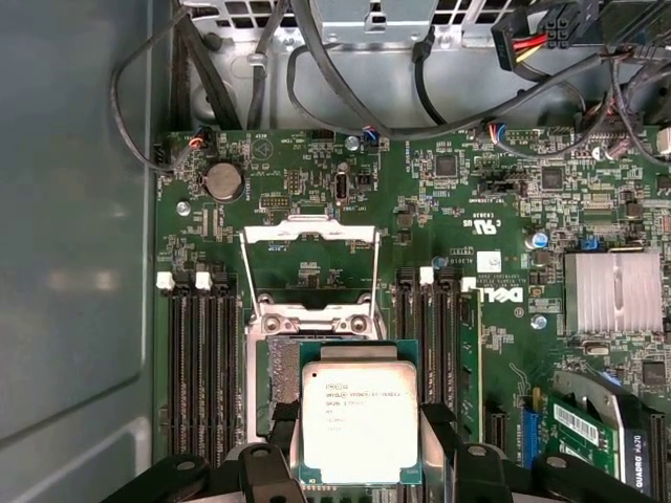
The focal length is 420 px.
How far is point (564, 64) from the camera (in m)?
0.241
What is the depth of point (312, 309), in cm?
21.8
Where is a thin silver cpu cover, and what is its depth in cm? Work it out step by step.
Position in the image: (360, 403)
Endpoints: (359, 362), (360, 483)
Size in pixels = √((360 - 359)² + (483 - 362)²) = 121 px
Actual size ≈ 3.9 cm
Depth = focal length · actual size / size in pixels = 420 · 3.9 / 121 = 13.5 cm
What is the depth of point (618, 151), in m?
0.219
